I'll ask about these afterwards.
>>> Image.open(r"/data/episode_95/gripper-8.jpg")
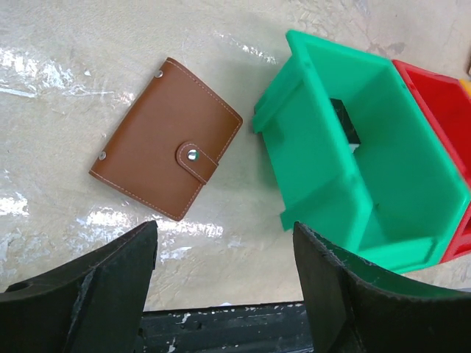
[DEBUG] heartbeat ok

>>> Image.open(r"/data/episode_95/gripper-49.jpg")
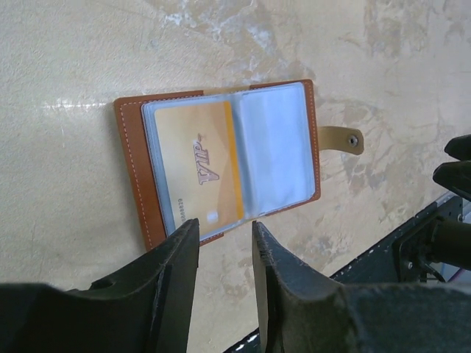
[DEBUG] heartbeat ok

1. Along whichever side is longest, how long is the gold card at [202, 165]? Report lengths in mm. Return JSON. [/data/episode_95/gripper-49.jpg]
{"estimate_mm": 84}
